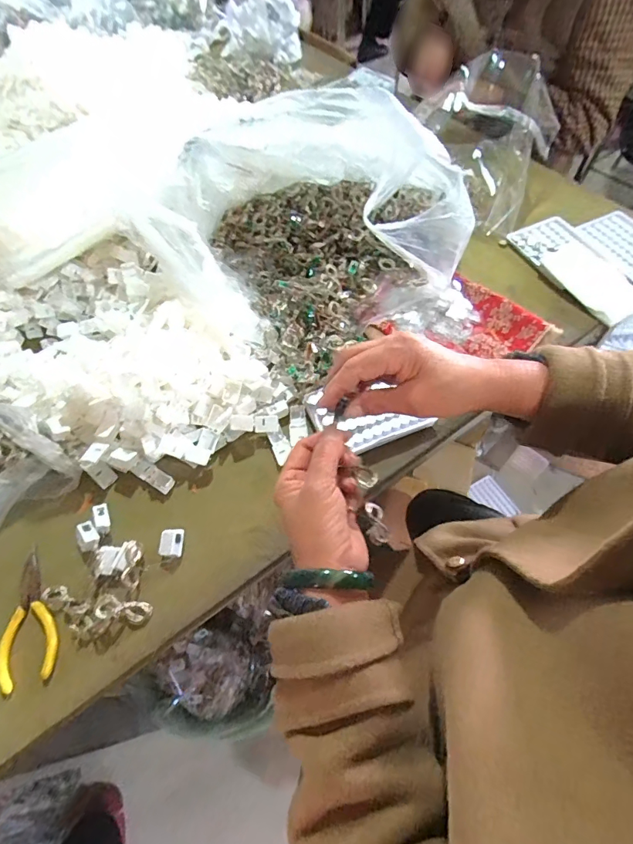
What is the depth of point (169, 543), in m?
0.43
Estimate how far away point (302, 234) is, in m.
0.46
